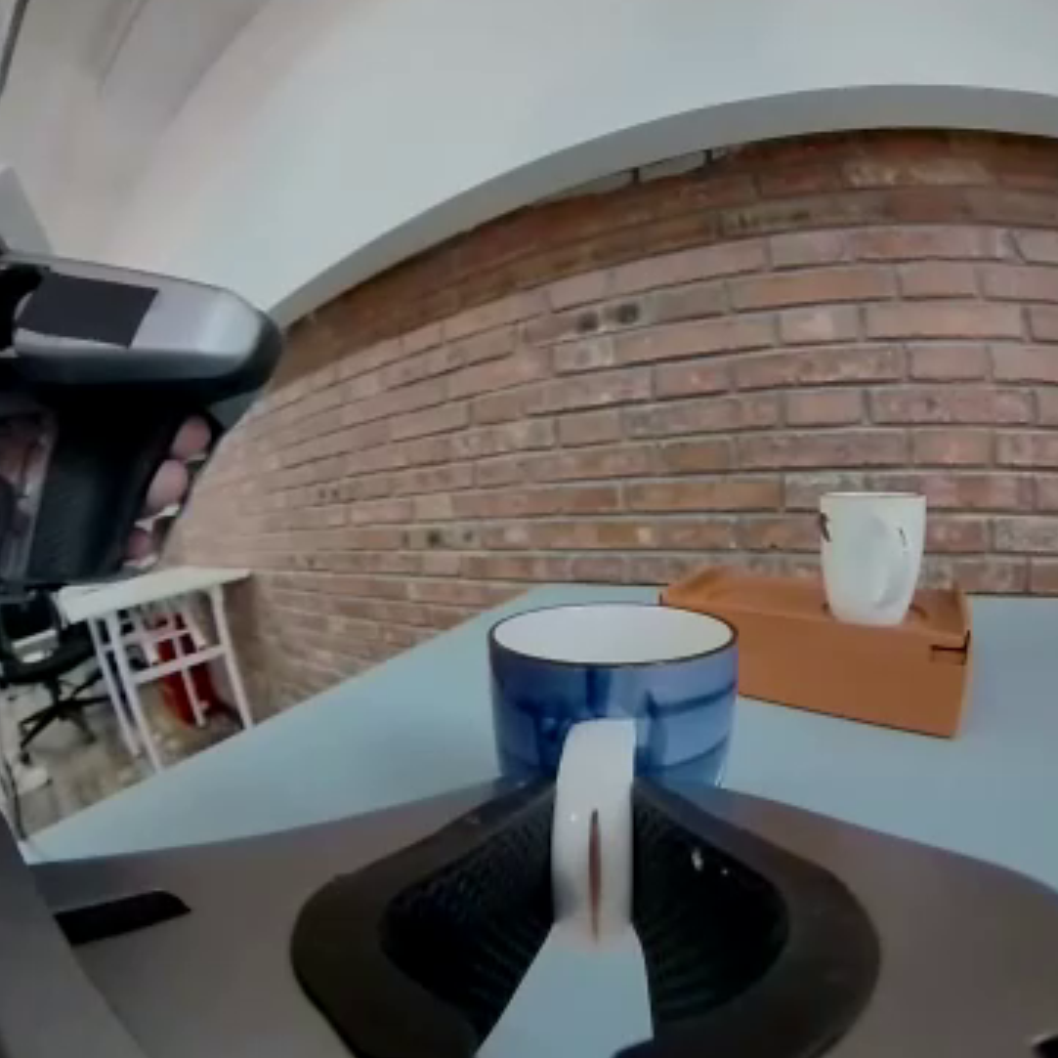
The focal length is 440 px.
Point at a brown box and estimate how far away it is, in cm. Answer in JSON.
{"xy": [889, 678], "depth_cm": 26.1}
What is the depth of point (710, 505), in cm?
63.9
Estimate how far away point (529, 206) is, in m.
0.66
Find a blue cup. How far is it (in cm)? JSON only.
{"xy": [611, 646], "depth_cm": 14.9}
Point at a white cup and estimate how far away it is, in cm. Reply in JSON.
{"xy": [871, 537], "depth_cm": 26.4}
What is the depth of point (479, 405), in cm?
78.3
